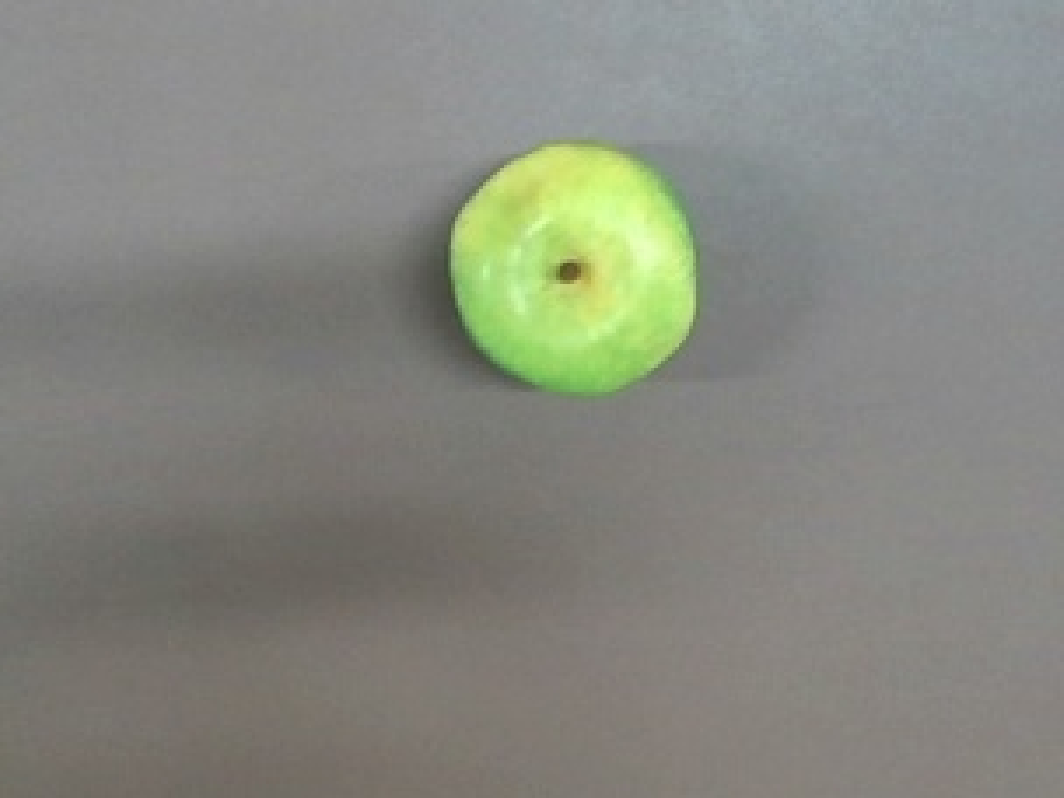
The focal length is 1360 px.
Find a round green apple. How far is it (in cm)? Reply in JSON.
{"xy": [568, 250], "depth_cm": 40.2}
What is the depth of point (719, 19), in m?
0.448
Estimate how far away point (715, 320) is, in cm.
46.9
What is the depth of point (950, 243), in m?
0.459
